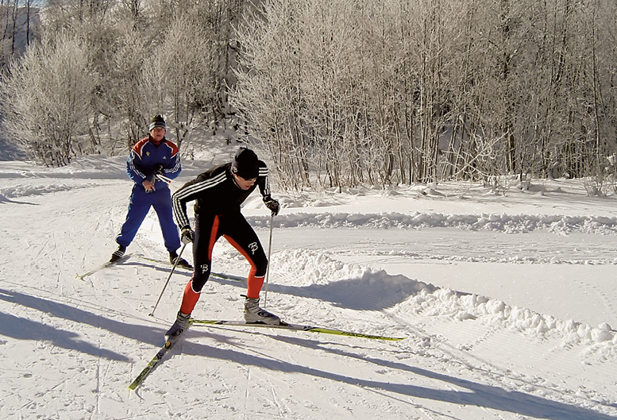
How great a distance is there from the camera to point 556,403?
3229 mm

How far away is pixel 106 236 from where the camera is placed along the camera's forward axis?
8555 mm

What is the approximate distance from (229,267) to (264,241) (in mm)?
1119

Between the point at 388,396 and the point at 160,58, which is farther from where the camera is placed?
the point at 160,58

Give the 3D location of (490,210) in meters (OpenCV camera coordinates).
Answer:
(3.49, 0.02, 8.91)

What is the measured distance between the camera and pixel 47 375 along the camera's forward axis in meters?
3.48

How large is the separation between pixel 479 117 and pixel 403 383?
457 inches

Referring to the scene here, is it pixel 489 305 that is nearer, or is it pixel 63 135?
pixel 489 305

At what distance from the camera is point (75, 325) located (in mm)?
4477

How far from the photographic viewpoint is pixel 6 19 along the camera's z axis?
42469mm

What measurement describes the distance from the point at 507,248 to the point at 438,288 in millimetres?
2513

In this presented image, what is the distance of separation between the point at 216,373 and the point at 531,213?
6972 mm

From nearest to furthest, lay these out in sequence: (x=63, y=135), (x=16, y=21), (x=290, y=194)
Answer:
(x=290, y=194) < (x=63, y=135) < (x=16, y=21)

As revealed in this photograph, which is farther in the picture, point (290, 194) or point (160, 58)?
point (160, 58)

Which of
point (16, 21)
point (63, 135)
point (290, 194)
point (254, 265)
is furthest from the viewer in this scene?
point (16, 21)

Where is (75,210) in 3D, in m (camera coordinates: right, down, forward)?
(-5.75, 0.02, 11.45)

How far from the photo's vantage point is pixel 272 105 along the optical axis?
14.2 m

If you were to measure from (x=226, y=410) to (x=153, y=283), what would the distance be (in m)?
3.13

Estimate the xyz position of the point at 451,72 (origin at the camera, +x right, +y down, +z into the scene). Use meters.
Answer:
(3.99, -3.84, 12.95)

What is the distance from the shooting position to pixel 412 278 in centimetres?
575

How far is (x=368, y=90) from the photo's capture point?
13.7 m

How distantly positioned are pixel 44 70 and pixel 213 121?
10.9 meters

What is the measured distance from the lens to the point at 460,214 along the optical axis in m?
8.46
